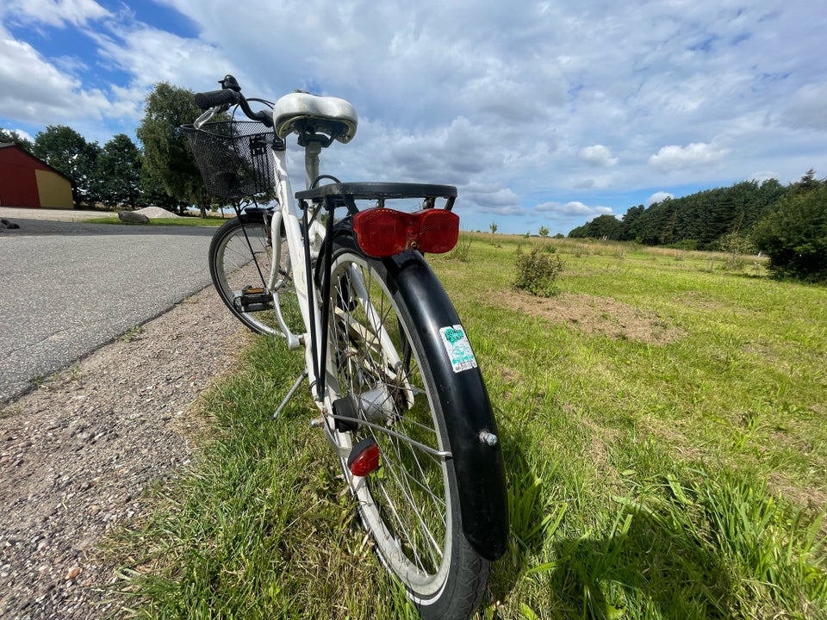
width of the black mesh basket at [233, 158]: 29 cm
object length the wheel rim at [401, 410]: 62 cm
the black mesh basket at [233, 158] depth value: 111 cm
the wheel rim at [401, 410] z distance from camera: 72 cm
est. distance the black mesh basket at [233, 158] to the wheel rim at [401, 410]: 86 cm
